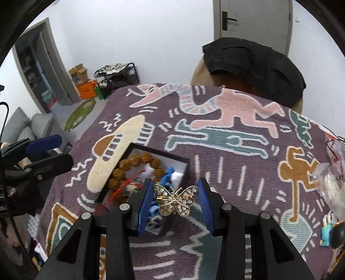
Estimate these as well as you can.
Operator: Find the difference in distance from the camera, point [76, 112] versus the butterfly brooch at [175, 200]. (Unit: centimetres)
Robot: Compared with the butterfly brooch at [175, 200], point [76, 112] is farther from the lens by 167.9 cm.
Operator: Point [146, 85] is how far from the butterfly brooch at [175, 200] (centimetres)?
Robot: Going straight from the butterfly brooch at [175, 200] to point [146, 85] covers 38.2 cm.
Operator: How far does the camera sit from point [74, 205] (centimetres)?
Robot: Point [74, 205] is at a depth of 20.6 cm.
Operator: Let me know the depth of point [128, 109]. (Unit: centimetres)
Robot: From where the picture was taken, point [128, 109] is about 36.7 cm away.
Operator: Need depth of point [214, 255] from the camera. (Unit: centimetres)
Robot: The depth of point [214, 255] is 14.7 cm.
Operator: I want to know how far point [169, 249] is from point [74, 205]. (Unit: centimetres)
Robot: In the real scene, point [169, 249] and point [74, 205] are separated by 21.4 cm, point to point.
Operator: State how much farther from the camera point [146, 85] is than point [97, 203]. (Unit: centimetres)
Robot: How much farther point [146, 85] is than point [97, 203] from the camera: 17.9 cm.
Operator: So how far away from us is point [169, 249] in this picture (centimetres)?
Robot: The camera's distance to point [169, 249] comes out to 16.0 cm.
